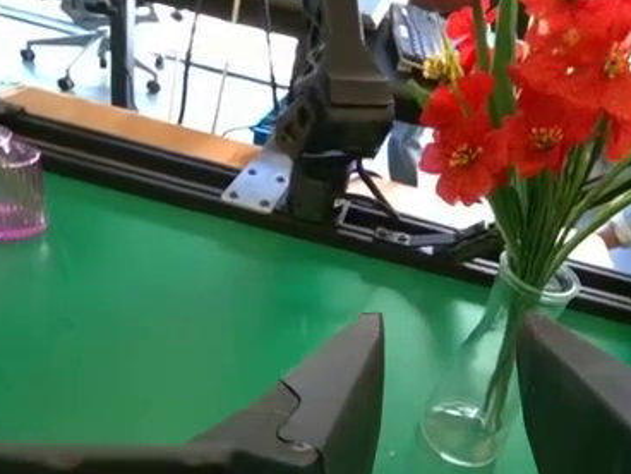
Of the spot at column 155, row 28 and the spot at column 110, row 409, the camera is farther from the spot at column 155, row 28.
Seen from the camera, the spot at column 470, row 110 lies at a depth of 8.2 inches.
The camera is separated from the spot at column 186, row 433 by 13.5 inches.
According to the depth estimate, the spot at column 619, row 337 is 19.2 inches from the camera.
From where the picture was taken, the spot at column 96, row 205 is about 20.7 inches away.
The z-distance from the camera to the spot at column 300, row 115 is 19.2 inches.
